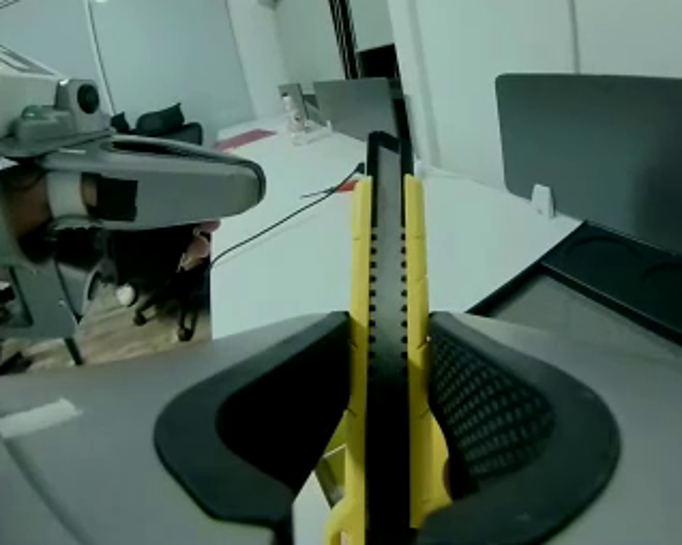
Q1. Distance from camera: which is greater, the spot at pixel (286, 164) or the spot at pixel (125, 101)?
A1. the spot at pixel (125, 101)

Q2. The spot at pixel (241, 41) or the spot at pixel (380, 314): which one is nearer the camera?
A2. the spot at pixel (380, 314)

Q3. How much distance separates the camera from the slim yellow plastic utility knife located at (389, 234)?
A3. 12.5 centimeters

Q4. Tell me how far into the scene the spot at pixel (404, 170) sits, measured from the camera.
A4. 12.5 centimeters

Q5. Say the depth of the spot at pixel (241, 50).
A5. 235.4 centimeters

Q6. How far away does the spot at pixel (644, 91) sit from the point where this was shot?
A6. 24.3 centimeters

